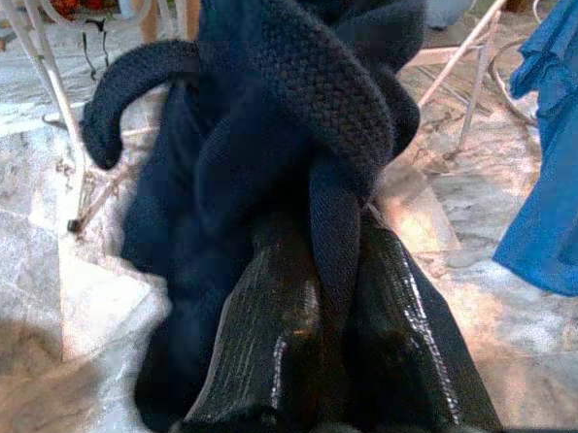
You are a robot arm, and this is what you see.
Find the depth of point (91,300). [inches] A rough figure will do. 35 inches.
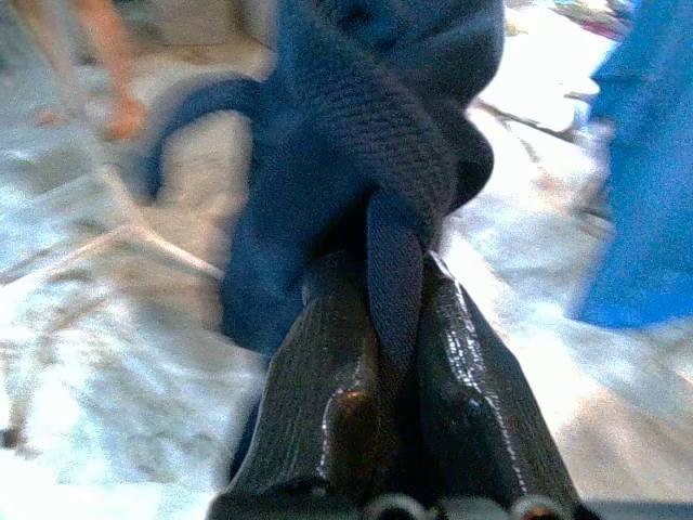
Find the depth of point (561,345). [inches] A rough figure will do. 36 inches.
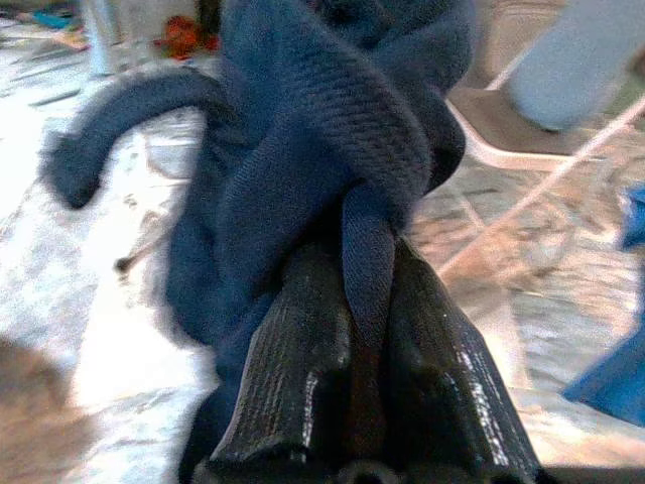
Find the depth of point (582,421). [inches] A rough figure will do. 34 inches.
